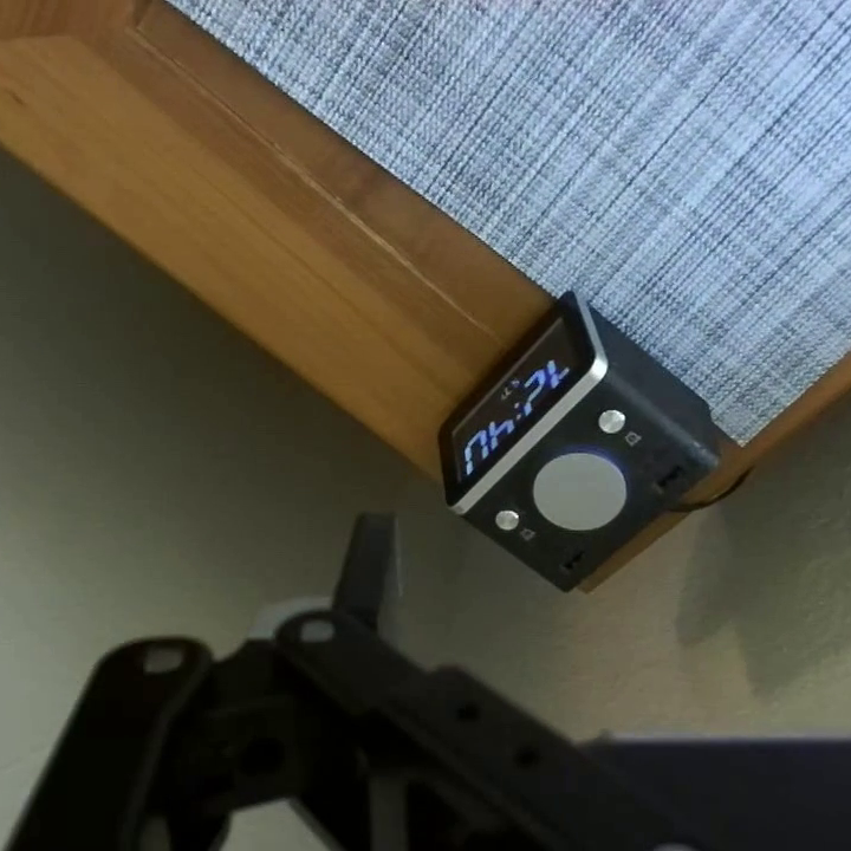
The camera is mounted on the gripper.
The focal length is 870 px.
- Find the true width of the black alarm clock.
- 10.5 cm
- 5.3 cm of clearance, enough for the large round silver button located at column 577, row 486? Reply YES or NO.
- YES
